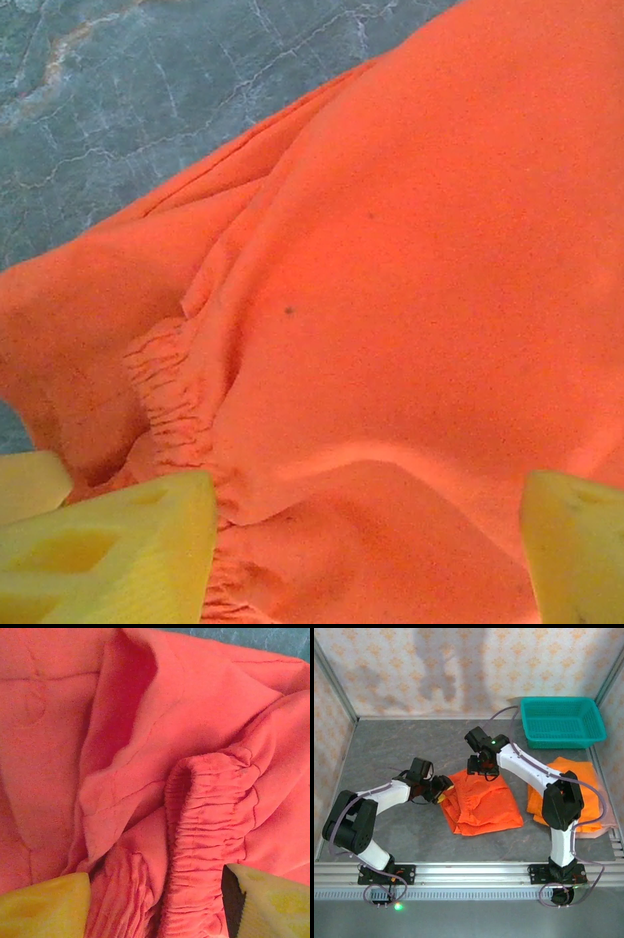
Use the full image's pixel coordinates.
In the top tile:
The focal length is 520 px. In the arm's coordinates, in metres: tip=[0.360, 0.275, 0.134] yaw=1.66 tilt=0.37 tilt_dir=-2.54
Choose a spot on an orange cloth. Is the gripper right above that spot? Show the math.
Orange cloth: at (469, 279)
Spot straight below the gripper: (422, 354)
Offset right in the picture ≈ 0.017 m
Offset up in the picture ≈ 0.033 m
Picture right, in the arm's axes = (cos(yaw), sin(yaw)) = (cos(1.66), sin(1.66)) = (-0.089, 0.996)
Picture up, in the arm's axes = (-sin(yaw), cos(yaw)) = (-0.996, -0.089)
Move = offset right × picture right + offset up × picture up = 0.017 × (-0.089, 0.996) + 0.033 × (-0.996, -0.089) = (-0.034, 0.014) m
Target = tip + move = (0.360, 0.275) + (-0.034, 0.014) = (0.326, 0.289) m
Length of the move = √((-0.034)² + 0.014²) = 0.037 m
Lined up (within 0.02 m)? 0.037 ≥ 0.02, so no
